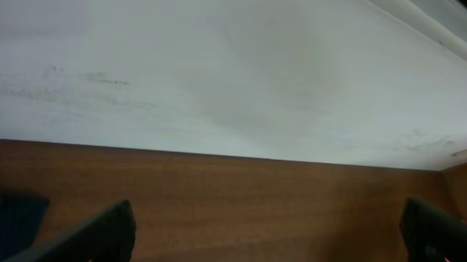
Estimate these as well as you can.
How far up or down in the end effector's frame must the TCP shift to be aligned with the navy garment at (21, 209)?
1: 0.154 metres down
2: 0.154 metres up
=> 1: 0.154 metres down
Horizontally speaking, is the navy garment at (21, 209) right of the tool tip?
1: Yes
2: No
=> 2: No
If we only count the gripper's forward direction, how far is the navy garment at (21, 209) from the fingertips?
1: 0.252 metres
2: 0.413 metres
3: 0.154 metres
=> 3: 0.154 metres
